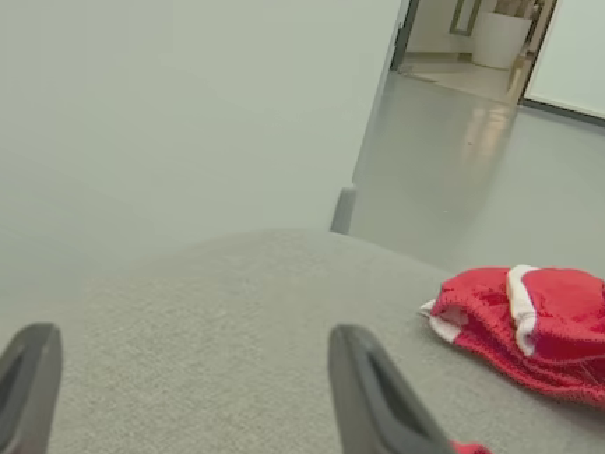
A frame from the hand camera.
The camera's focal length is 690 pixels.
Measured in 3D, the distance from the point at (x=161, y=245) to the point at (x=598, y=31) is 4194 millimeters.
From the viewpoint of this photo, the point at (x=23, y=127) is 663 millimeters away.
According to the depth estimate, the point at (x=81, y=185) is 750 millimeters from the camera.
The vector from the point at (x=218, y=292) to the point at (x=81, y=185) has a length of 385 millimeters.
